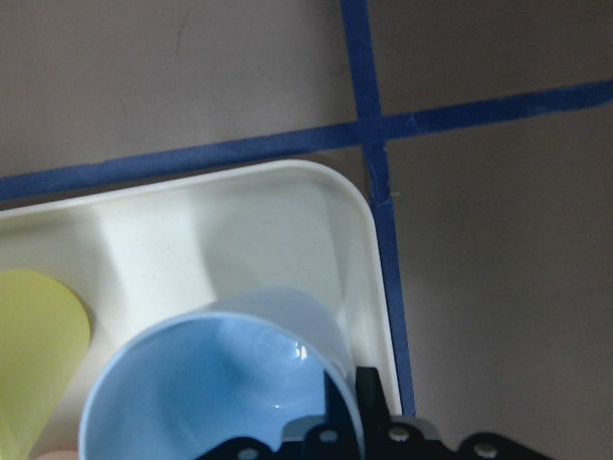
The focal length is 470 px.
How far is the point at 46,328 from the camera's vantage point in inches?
7.29

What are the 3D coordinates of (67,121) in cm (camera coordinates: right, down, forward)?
(-10.0, -4.6, 19.6)

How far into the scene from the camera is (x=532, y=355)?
0.738 ft

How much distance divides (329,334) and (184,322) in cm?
5.8

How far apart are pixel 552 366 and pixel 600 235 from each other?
0.224 feet

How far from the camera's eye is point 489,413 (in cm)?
23.5

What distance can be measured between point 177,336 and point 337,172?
0.09 meters

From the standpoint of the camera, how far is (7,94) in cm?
19.3

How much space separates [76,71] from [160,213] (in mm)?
66

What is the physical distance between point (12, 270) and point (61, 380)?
5.8cm

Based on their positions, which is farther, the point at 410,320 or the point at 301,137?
the point at 410,320

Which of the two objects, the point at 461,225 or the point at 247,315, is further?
the point at 461,225

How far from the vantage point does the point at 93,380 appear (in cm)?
22.8

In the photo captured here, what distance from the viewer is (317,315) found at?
199 mm

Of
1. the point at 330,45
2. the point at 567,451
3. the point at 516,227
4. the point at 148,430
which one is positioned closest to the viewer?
the point at 148,430

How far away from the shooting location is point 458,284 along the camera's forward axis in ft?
0.71

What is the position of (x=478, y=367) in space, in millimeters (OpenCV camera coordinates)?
(85, 67, 228)

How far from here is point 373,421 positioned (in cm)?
12.2

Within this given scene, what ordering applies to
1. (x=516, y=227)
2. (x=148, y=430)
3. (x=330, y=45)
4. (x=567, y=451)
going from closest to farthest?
1. (x=148, y=430)
2. (x=330, y=45)
3. (x=516, y=227)
4. (x=567, y=451)

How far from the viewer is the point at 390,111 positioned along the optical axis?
19.3cm

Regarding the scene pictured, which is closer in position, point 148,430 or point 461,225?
point 148,430

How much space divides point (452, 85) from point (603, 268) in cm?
11.1

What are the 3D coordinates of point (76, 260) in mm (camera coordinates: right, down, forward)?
(-103, 14, 211)
